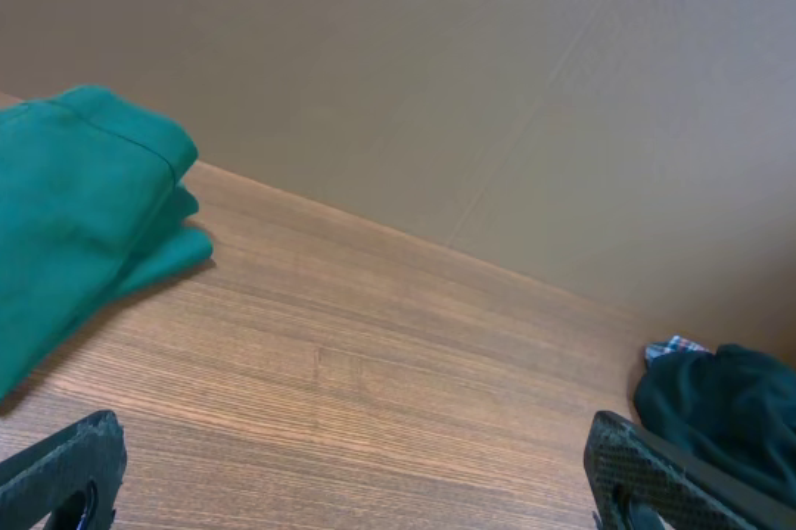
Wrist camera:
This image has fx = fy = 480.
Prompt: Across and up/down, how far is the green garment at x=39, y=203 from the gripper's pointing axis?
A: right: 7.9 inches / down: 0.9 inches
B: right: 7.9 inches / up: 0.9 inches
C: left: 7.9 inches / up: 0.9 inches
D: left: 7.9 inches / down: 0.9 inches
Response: D

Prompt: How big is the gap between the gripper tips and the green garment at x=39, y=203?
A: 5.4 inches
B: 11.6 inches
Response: B

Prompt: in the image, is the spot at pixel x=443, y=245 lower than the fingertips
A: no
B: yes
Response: A

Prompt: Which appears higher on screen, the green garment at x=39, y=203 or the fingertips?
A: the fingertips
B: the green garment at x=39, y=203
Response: B

